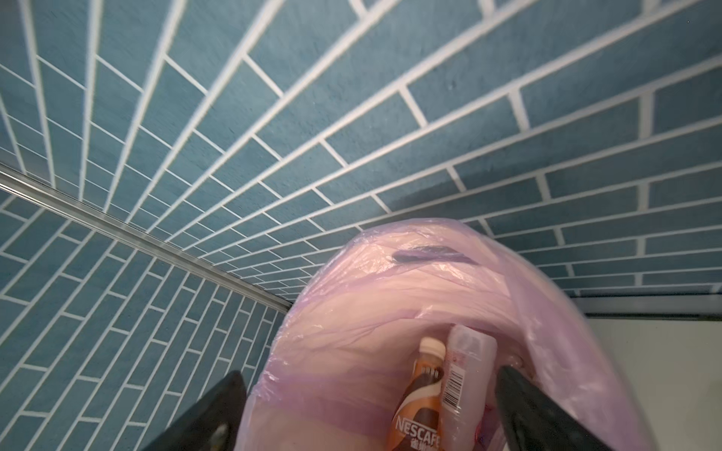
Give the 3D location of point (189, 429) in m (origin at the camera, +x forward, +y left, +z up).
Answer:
(0.071, 0.050, -0.050)

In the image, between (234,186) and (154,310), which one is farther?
(154,310)

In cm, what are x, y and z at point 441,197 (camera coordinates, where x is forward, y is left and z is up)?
(27.4, -8.0, 3.8)

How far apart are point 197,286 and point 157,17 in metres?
0.66

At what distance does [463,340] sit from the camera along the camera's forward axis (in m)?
0.28

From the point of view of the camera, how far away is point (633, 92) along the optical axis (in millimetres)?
157

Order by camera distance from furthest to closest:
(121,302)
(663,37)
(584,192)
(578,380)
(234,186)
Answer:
(121,302)
(234,186)
(584,192)
(663,37)
(578,380)

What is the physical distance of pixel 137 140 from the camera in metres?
0.31

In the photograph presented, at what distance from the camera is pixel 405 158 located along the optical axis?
0.788ft

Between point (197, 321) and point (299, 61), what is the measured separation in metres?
0.72

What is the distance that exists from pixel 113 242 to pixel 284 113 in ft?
2.07

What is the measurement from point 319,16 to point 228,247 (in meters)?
0.51

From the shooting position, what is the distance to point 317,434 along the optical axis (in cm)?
25.8

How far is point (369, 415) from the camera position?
1.026 ft

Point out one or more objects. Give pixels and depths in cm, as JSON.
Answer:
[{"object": "brown plastic coffee bottle", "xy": [419, 394], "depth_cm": 26.9}]

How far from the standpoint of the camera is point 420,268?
0.26 m

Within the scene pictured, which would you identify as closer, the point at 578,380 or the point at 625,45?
the point at 578,380

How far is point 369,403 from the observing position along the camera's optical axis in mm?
315
